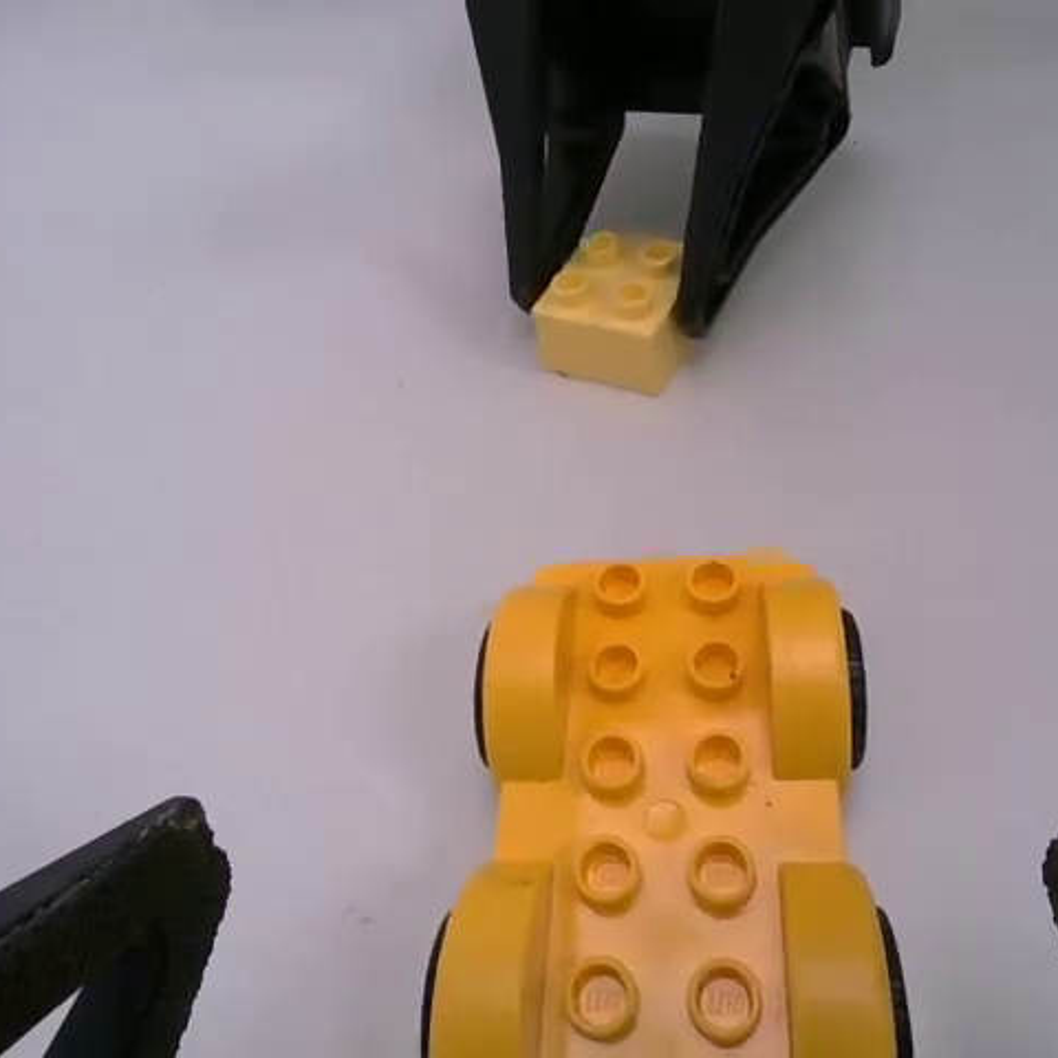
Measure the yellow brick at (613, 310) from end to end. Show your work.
True size: about 3.8 cm
Edge pixels: (603, 383), (624, 236)
Size in the image = sqrt((624 - 603)^2 + (383 - 236)^2) = 148 px
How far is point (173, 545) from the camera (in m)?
0.199
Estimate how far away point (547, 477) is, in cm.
19.9
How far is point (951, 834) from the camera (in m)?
0.141
